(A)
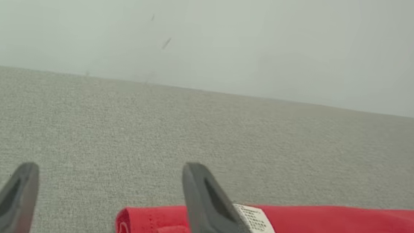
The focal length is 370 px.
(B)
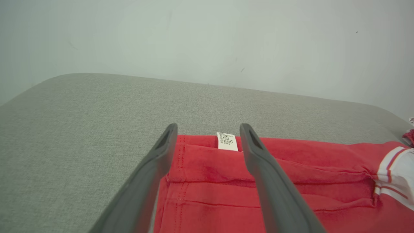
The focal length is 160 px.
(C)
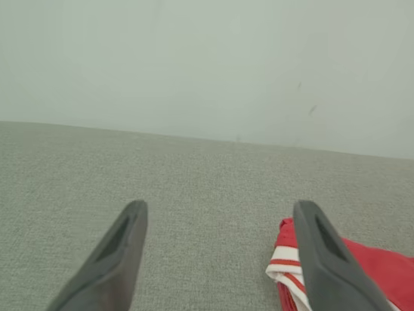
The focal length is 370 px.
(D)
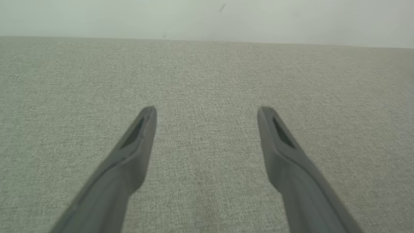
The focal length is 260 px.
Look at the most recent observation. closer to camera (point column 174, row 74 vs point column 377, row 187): point column 377, row 187
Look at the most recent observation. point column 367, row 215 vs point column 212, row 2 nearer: point column 367, row 215
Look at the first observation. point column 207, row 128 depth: 13.8 inches
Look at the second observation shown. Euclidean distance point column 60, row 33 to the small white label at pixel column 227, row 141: 24.2 inches
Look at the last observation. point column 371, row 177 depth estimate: 8.2 inches
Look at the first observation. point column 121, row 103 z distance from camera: 13.7 inches
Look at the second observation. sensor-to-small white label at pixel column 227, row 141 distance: 7.7 inches
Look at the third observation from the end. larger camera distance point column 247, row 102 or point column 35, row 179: point column 247, row 102
